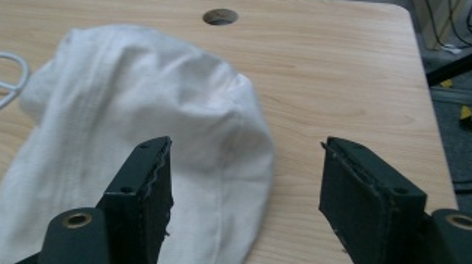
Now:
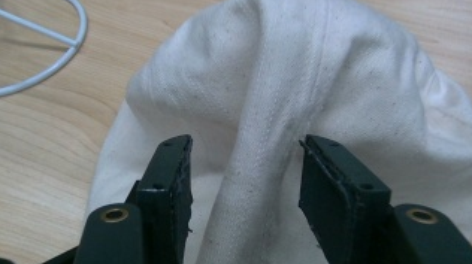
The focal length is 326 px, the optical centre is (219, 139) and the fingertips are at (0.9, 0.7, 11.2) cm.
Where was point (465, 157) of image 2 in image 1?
[212, 115]
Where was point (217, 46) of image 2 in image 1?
[58, 62]
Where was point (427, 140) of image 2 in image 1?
[183, 105]
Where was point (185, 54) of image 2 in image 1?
[47, 71]
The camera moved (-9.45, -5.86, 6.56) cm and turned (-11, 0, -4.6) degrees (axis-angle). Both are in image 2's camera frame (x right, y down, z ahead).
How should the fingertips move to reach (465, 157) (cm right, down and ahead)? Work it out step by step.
Same point in image 1: (212, 115)
Lens distortion: small
Corrected for the turn = (212, 115) rotated by (11, 0, 4.6) degrees = (216, 50)
Parallax in x = 216 - 465 = -249 px
Pixels from centre = 216 - 219 = -3 px
Depth = (focal length * move right - pixels from centre * move ahead) / parallax = (326 * (-9.45) - (-3) * 6.56) / (-249) = (-3080.7 - (-19.68)) / (-249) = -3061.02 / (-249) = 12.3 cm
Right of the camera = (x - centre x) * depth / focal length = (465 - 219) * 12.3 / 326 = 9.3 cm
Down from the camera = (y - centre y) * depth / focal length = (157 - 139) * 12.3 / 326 = 0.7 cm
From the fingertips = (right, down, depth) - fingertips = (9.3, 0.7, 12.3) - (0.9, 0.7, 11.2) = (8.4, 0.0, 1.1) cm
Would closing now pinch that exact spot? no
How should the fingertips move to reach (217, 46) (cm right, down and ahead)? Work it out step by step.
Same point in image 1: (58, 62)
Lens distortion: small
Corrected for the turn = (58, 62) rotated by (11, 0, 4.6) degrees = (56, -22)
Parallax in x = 56 - 217 = -161 px
Pixels from centre = 56 - 219 = -163 px
Depth = (focal length * move right - pixels from centre * move ahead) / parallax = (326 * (-9.45) - (-163) * 6.56) / (-161) = (-3080.7 - (-1069.28)) / (-161) = -2011.42 / (-161) = 12.5 cm
Right of the camera = (x - centre x) * depth / focal length = (217 - 219) * 12.5 / 326 = -0.1 cm
Down from the camera = (y - centre y) * depth / focal length = (46 - 139) * 12.5 / 326 = -3.6 cm
From the fingertips = (right, down, depth) - fingertips = (-0.1, -3.6, 12.5) - (0.9, 0.7, 11.2) = (-1.0, -4.3, 1.3) cm
Would closing now pinch that exact spot? no
